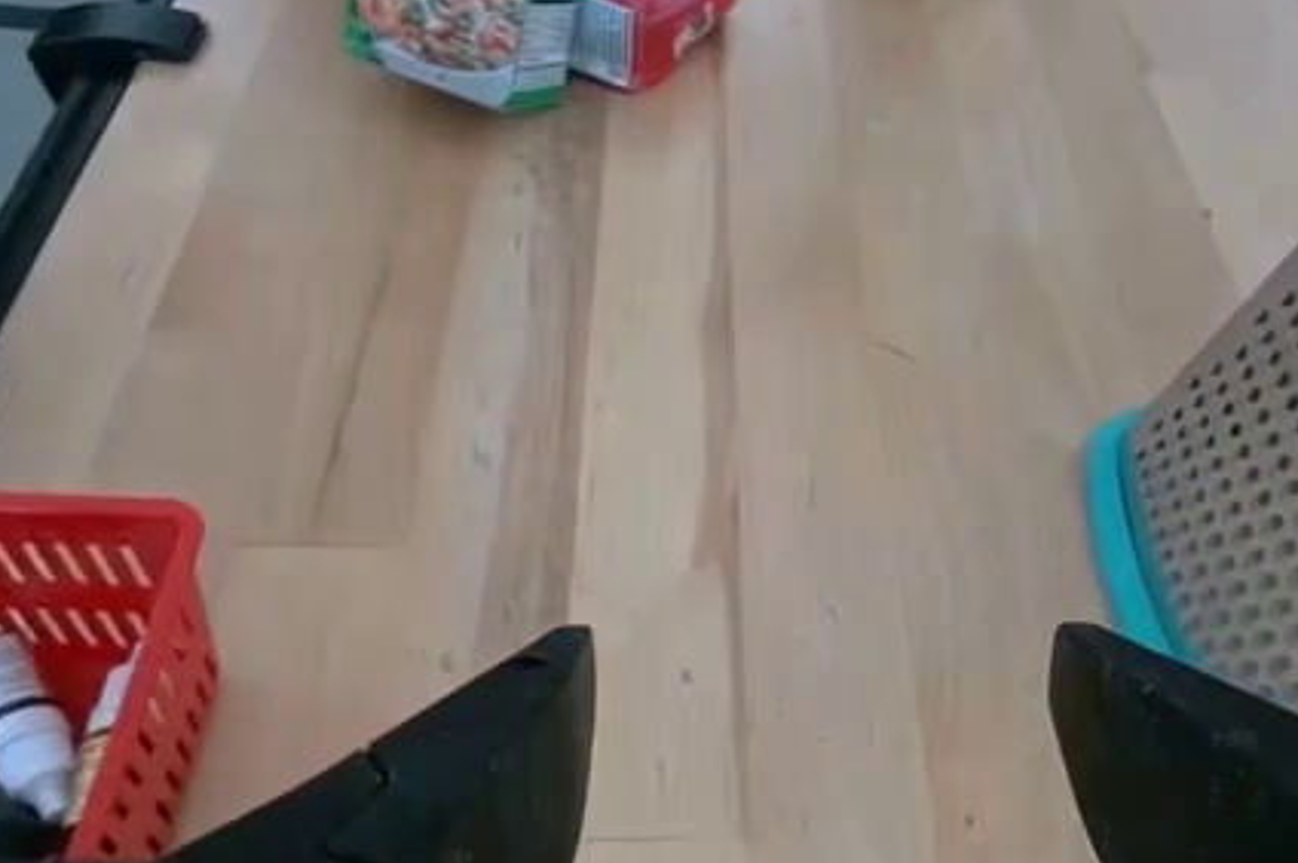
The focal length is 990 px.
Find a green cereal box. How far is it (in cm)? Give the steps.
Position in the image: (463, 1)
Edge pixels: (347, 26), (570, 26)
Apparent span = 570 - 347 = 223 px
Actual span ≈ 8.2 cm
Distance = focal length · actual span / apparent span = 990 · 8.2 / 223 = 36.4 cm
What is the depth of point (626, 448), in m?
0.300
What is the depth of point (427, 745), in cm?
7.5
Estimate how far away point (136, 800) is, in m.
0.199
